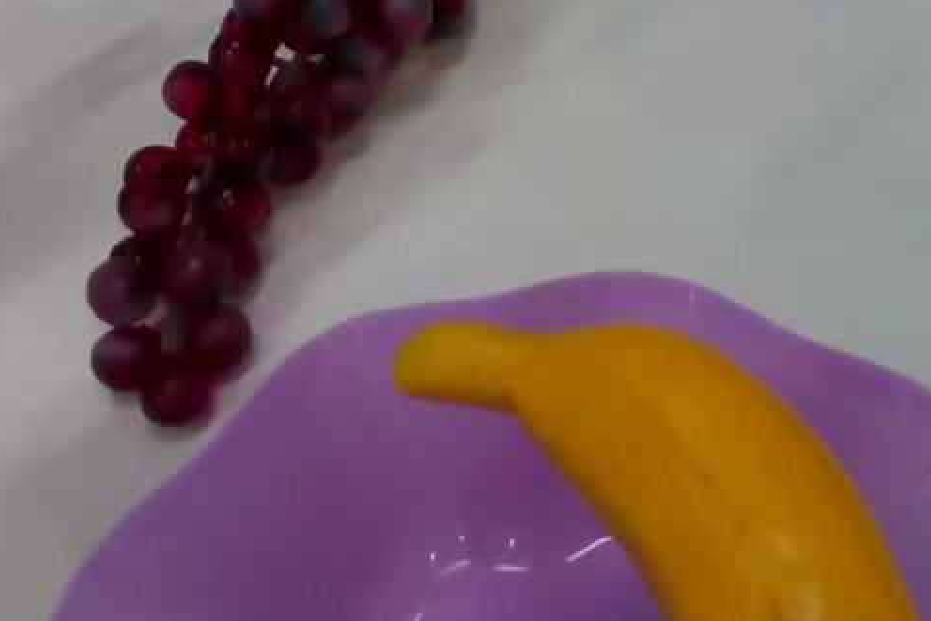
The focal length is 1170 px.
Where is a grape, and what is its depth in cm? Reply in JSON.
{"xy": [117, 295], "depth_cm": 31.8}
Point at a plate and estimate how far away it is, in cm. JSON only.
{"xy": [359, 530], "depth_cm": 27.3}
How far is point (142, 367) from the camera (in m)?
0.314
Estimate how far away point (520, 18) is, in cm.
40.0
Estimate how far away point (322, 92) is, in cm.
35.6
